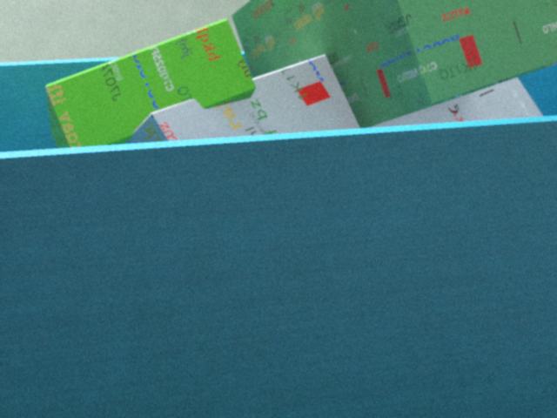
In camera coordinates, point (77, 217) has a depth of 383mm.
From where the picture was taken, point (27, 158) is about 375mm away.
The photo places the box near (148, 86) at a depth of 484mm.
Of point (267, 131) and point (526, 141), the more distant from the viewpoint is point (267, 131).
